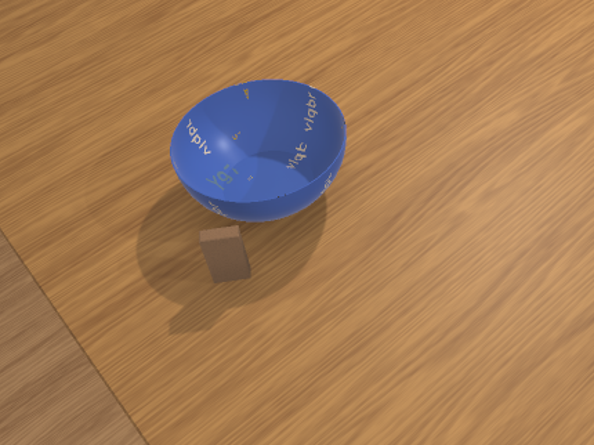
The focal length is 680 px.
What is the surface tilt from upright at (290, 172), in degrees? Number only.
90
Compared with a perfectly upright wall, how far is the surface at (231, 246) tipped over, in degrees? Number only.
0
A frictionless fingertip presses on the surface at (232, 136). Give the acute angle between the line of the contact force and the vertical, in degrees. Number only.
50
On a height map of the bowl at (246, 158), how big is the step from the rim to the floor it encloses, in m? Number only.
0.06
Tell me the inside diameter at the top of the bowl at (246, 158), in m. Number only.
0.16
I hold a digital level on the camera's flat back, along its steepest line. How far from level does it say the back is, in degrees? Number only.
40
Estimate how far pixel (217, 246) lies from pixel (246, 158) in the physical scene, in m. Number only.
0.15
